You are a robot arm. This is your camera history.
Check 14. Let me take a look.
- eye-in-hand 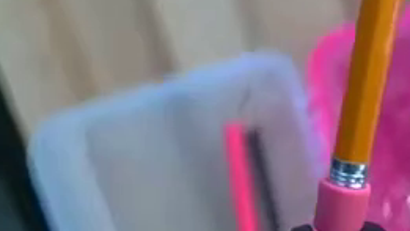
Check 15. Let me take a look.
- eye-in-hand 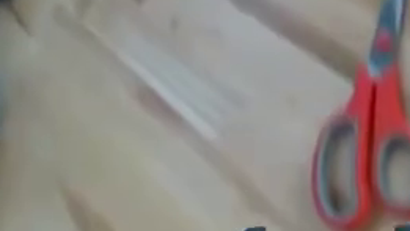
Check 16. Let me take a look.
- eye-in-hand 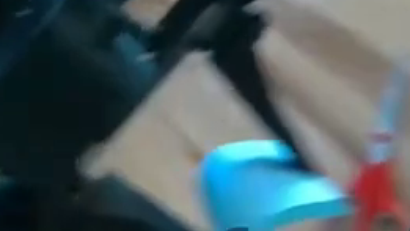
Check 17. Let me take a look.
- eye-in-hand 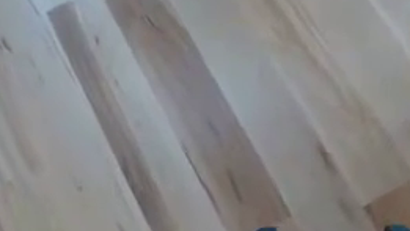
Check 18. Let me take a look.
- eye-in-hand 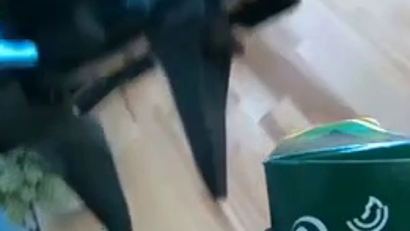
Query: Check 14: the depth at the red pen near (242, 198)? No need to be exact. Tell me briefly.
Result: Somewhere near 0.26 meters.
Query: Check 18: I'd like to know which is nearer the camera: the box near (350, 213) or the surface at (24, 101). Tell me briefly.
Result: The box near (350, 213), I think.
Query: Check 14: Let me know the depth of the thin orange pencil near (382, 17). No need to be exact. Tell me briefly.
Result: Roughly 0.09 meters.
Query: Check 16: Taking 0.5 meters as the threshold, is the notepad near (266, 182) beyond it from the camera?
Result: no
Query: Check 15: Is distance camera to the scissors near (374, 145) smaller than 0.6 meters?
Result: yes
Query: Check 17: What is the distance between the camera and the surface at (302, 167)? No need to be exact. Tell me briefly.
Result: Looks like 0.35 meters.
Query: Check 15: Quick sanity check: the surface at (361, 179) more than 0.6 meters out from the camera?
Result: no
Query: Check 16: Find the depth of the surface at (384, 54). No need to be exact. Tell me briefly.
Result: 0.43 meters, roughly.
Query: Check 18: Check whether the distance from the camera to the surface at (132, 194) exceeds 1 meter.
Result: no
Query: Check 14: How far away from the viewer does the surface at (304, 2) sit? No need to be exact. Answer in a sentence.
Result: It's roughly 0.25 meters from the lens.
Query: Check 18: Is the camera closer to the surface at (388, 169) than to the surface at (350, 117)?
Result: yes
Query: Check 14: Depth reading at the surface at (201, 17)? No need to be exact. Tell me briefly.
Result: Close to 0.26 meters.
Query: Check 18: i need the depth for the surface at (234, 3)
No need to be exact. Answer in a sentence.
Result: That's 0.23 meters.
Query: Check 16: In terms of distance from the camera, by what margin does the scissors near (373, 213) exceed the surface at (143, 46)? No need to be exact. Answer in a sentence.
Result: The gap is 0.18 meters.
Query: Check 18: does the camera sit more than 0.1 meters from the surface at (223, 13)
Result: yes
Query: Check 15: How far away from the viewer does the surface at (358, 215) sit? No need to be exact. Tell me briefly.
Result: 0.26 meters.
